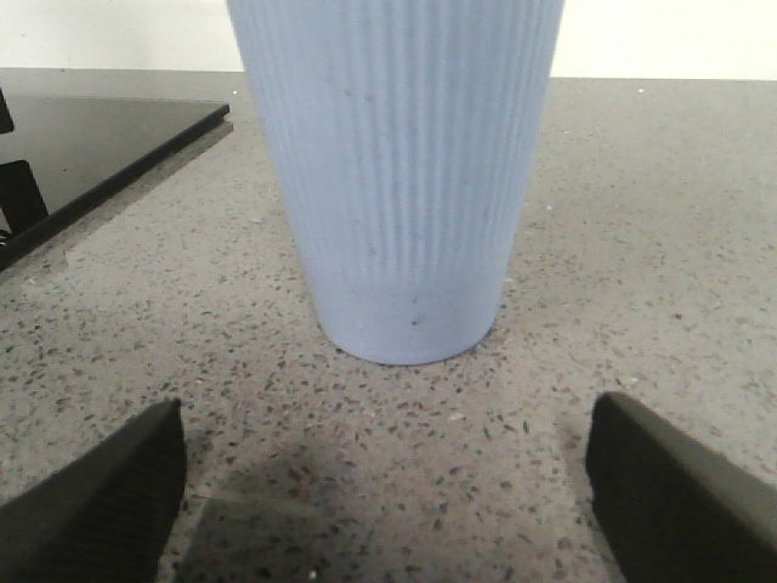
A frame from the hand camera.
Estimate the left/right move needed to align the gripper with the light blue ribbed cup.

0.001 m right

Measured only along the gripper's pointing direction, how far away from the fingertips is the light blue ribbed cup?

around 0.019 m

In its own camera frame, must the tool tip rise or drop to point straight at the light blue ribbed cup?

up

